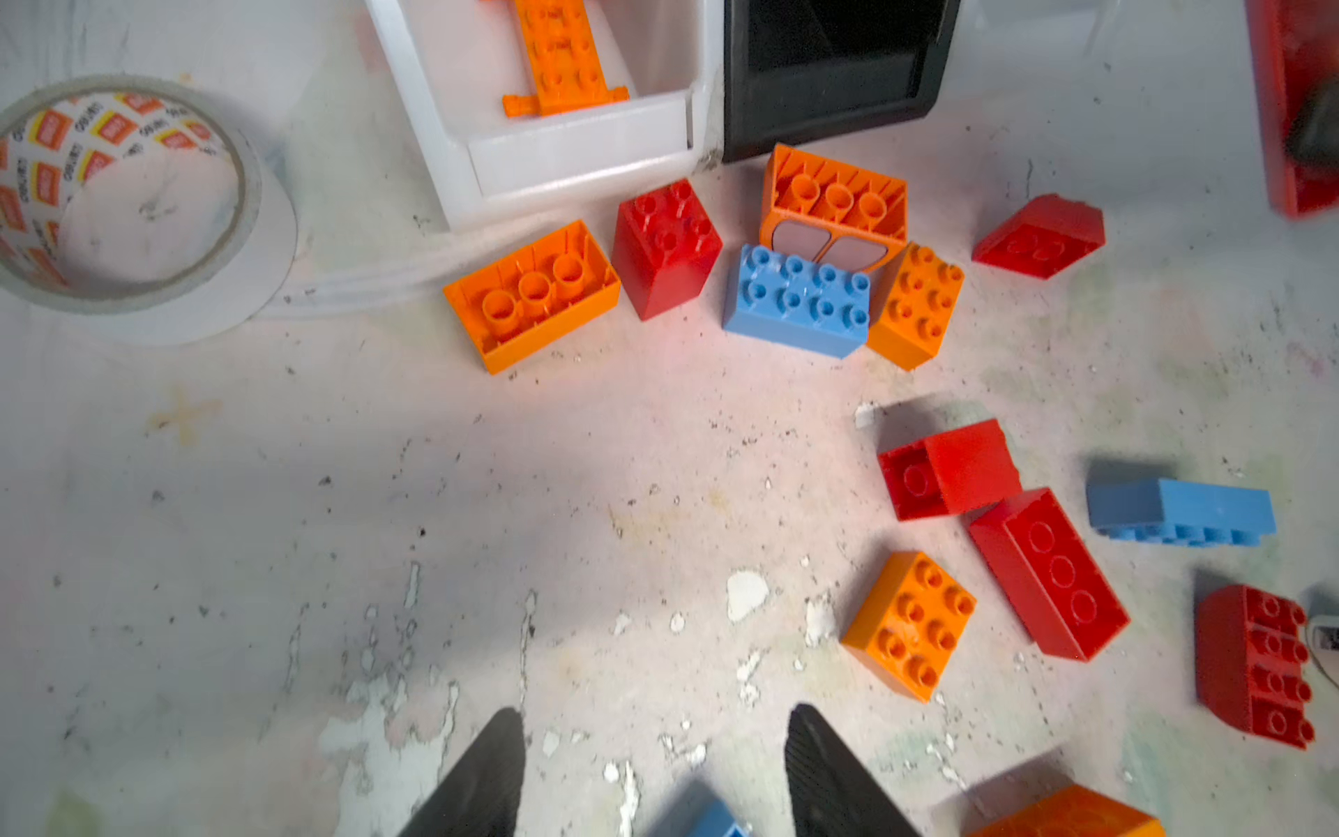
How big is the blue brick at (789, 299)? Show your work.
Actual span ≈ 6.6 cm
Edge pixels: (728, 285), (869, 319)
Span in pixels = √((869 - 728)² + (319 - 285)²) = 145 px
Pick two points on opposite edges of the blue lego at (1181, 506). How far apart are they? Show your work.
Actual span ≈ 2.8 cm
Edge pixels: (1178, 544), (1184, 482)
Span in pixels = √((1184 - 1178)² + (544 - 482)²) = 62 px
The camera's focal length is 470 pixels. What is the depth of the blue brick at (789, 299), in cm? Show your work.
Distance = focal length × actual span / span in pixels = 470 × 6.6 / 145 = 21.4 cm
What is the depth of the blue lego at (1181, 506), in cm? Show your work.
Distance = focal length × actual span / span in pixels = 470 × 2.8 / 62 = 21.2 cm
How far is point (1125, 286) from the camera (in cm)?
27.7
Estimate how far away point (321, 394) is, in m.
0.187
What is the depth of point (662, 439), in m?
0.208
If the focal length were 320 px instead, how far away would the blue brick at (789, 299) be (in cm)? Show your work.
Distance = focal length × actual span / span in pixels = 320 × 6.6 / 145 = 14.6 cm
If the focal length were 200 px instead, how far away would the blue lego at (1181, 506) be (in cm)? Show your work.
Distance = focal length × actual span / span in pixels = 200 × 2.8 / 62 = 9.0 cm
